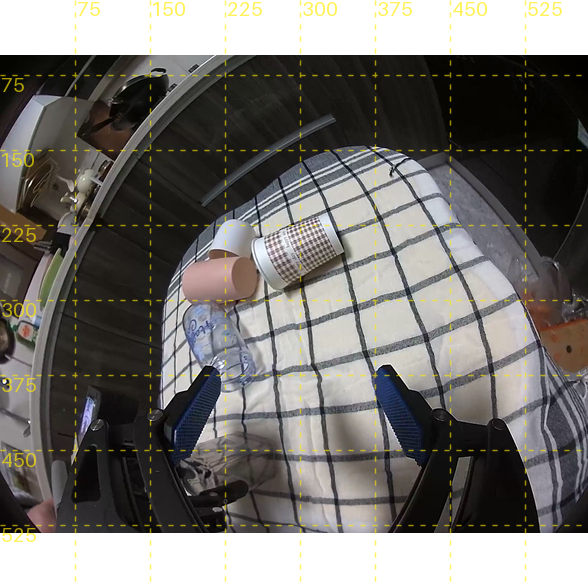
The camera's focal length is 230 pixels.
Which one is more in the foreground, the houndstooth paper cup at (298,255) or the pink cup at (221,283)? The houndstooth paper cup
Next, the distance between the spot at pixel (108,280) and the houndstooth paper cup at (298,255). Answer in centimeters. About 85.8 centimetres
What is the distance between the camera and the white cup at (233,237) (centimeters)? About 31.1 centimetres
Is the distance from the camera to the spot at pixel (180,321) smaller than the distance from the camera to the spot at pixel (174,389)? No
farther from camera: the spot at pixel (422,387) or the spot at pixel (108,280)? The spot at pixel (108,280)
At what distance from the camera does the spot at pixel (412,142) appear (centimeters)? About 60.4 centimetres
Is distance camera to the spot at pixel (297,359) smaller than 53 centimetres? Yes
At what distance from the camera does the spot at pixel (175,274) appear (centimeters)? About 50.3 centimetres
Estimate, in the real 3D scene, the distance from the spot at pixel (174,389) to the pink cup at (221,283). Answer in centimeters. About 23.0 centimetres
